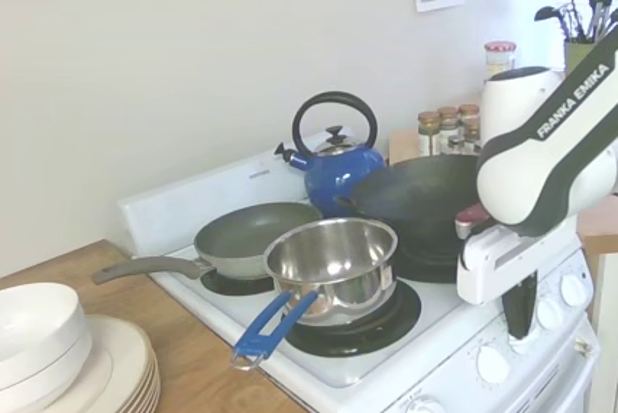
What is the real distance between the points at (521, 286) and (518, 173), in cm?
25.9
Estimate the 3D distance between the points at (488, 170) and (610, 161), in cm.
11.6
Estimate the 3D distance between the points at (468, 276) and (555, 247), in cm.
14.9
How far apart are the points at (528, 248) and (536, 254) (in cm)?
2.0
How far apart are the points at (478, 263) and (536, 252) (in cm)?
10.8
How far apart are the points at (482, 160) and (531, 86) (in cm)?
11.3
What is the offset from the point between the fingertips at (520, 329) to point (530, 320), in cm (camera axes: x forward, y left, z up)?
-1.0, -1.1, 1.4
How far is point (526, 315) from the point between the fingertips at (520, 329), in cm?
3.2
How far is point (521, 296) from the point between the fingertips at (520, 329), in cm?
6.5
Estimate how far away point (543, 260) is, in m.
0.715
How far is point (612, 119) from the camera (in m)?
0.431
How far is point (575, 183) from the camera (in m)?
0.493
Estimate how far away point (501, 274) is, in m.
0.661
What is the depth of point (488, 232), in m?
0.650
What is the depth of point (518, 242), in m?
0.675
